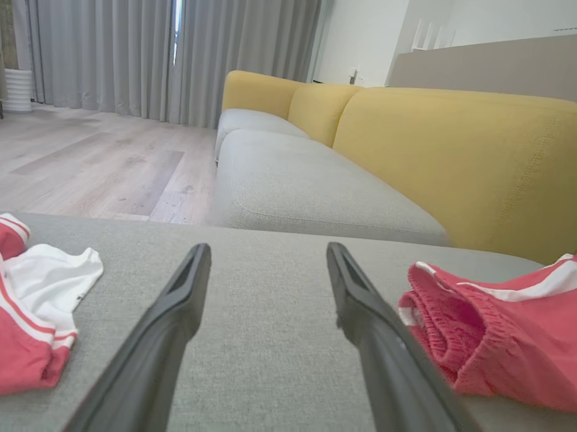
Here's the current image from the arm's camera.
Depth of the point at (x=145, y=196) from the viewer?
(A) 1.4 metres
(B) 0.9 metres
A
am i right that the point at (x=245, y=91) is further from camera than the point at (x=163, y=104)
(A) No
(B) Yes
A
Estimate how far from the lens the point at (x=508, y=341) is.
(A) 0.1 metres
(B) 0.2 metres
B
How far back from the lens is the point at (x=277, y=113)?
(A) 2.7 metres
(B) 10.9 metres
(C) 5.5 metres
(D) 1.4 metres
A
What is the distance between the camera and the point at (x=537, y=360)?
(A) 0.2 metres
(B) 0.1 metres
A
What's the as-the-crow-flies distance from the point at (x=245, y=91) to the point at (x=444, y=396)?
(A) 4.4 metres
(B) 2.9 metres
B
